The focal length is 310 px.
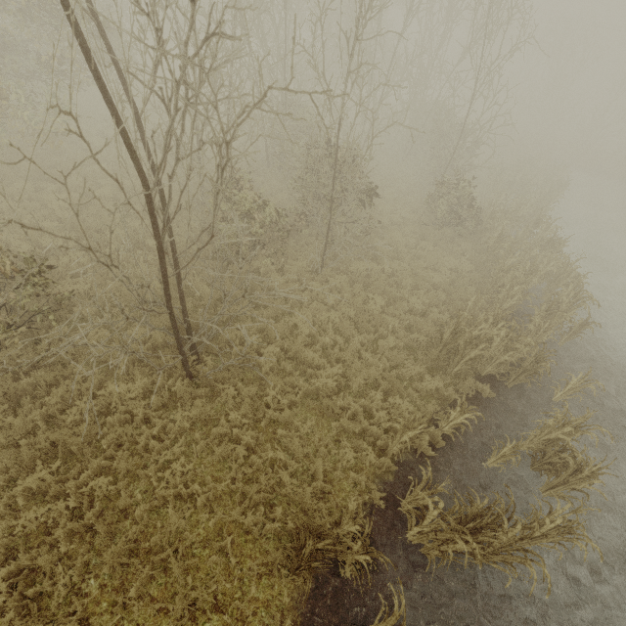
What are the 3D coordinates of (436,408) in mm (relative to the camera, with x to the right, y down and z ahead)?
(3033, 2338, 7672)

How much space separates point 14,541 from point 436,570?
708cm

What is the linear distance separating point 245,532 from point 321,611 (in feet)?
5.55

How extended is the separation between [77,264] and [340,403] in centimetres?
858

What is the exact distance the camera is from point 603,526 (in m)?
6.79

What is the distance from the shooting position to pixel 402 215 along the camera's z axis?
15445 mm

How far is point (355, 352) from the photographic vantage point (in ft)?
27.7

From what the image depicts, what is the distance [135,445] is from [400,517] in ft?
17.9

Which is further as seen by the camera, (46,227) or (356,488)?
(46,227)

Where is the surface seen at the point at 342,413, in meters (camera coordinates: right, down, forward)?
(0.69, 2.33, 7.29)

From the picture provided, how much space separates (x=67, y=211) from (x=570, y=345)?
18.0 meters

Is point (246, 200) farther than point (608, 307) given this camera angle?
No

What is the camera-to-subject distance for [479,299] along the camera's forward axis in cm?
995

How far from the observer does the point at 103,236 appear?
35.6ft

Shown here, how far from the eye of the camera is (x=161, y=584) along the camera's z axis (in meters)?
4.89

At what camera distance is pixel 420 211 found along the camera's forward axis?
16.4 meters

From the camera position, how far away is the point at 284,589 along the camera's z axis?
16.0ft

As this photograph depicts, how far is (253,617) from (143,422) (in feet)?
13.0

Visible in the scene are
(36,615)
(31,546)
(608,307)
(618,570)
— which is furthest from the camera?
(608,307)

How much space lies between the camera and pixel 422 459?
7.08 metres

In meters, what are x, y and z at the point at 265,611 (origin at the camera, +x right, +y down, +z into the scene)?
(-0.74, 4.65, 4.87)

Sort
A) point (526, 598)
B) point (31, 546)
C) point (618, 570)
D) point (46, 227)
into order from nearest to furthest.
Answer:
point (31, 546) < point (526, 598) < point (618, 570) < point (46, 227)
